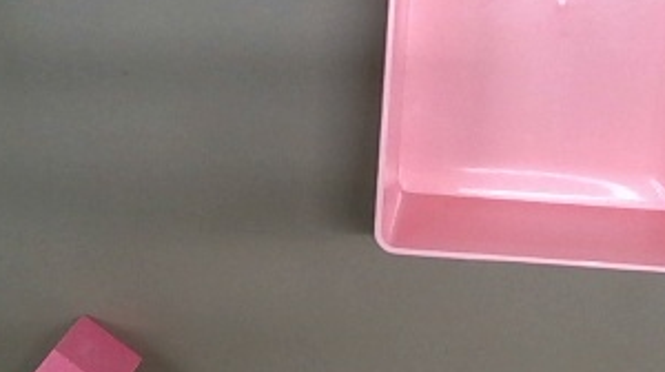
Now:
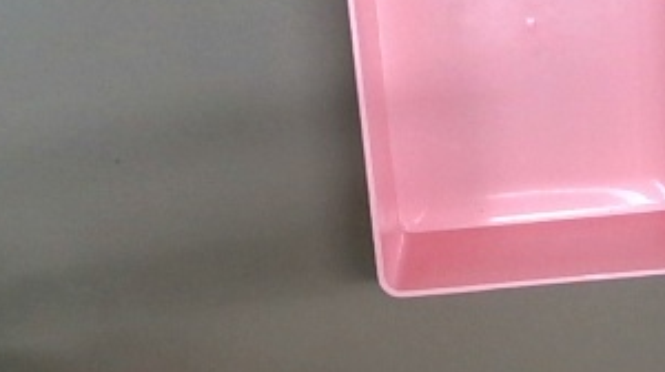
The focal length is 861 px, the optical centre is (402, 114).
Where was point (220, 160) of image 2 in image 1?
[230, 89]
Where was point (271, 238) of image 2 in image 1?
[268, 175]
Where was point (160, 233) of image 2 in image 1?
[157, 153]
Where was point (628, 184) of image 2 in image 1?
[629, 179]
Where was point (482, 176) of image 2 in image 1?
[488, 147]
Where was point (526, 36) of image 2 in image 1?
[556, 16]
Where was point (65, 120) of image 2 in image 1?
[79, 24]
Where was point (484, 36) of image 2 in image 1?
[514, 9]
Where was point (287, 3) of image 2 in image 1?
out of view
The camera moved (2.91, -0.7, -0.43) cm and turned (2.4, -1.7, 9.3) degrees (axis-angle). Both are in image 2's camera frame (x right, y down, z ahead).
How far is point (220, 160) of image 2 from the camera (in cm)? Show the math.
In image 1: (230, 89)
Lens distortion: small
Without the rotation = (230, 89) rotated by (-2.4, 1.7, -9.3) degrees = (257, 151)
Shift in x = 257 - 220 = 37 px
Pixels from centre = 257 - 402 = -145 px
Depth = (focal length * move right - pixels from centre * move ahead) / shift = (861 * 2.91 - (-145) * (-0.43)) / 37 = (2505.51 - 62.35) / 37 = 2443.16 / 37 = 66.0 cm
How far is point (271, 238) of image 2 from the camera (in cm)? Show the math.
In image 1: (268, 175)
Lens distortion: small
Without the rotation = (268, 175) rotated by (-2.4, 1.7, -9.3) degrees = (308, 230)
Shift in x = 308 - 271 = 37 px
Pixels from centre = 308 - 402 = -94 px
Depth = (focal length * move right - pixels from centre * move ahead) / shift = (861 * 2.91 - (-94) * (-0.43)) / 37 = (2505.51 - 40.42) / 37 = 2465.09 / 37 = 66.6 cm
